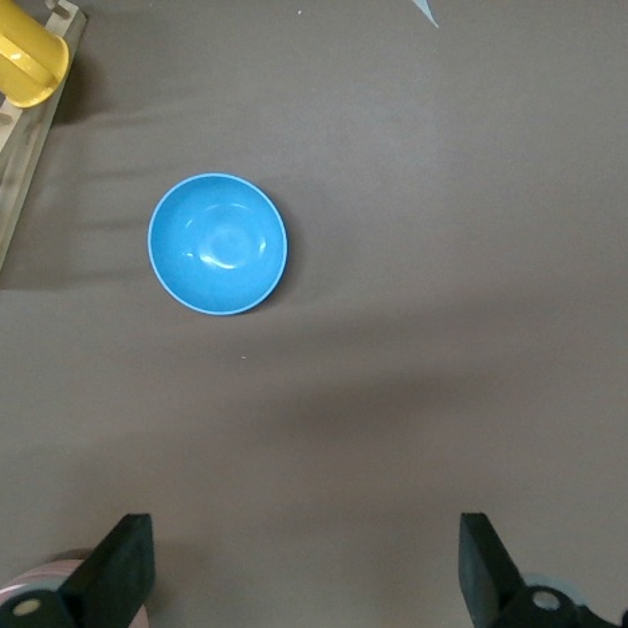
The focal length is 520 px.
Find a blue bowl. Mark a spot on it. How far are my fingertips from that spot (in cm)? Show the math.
Where the fingertips would meet: at (308, 524), depth ≈ 16.4 cm
Blue bowl: at (216, 228), depth ≈ 52.9 cm
Forward = object depth − fingertip depth = 52.9 − 16.4 = 36.5 cm
Right of the fingertips ≈ -11.6 cm
Down from the fingertips ≈ -16.3 cm
Distance = √(forward² + right² + down²) = √(36.5² + (-11.6)² + (-16.3)²) = 41.6 cm
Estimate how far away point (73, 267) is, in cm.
55.6
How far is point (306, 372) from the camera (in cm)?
57.1
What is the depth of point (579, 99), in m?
0.51
